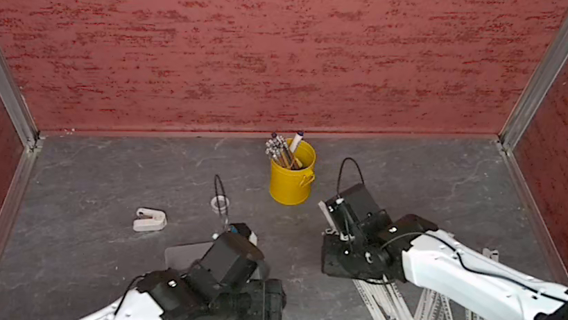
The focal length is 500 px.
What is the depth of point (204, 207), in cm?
109.7
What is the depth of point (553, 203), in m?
1.11
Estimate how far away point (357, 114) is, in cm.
122.3
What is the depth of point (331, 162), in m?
1.19
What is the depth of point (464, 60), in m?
1.11
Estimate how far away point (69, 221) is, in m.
1.07
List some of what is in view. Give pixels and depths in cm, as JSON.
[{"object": "white plastic clip", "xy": [147, 219], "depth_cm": 105.7}, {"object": "yellow metal cup", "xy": [289, 185], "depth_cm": 105.3}]
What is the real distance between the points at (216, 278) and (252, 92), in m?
0.65
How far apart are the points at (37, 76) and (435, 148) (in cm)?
95.0
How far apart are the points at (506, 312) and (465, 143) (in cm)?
79.3
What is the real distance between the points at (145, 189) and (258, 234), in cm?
27.9
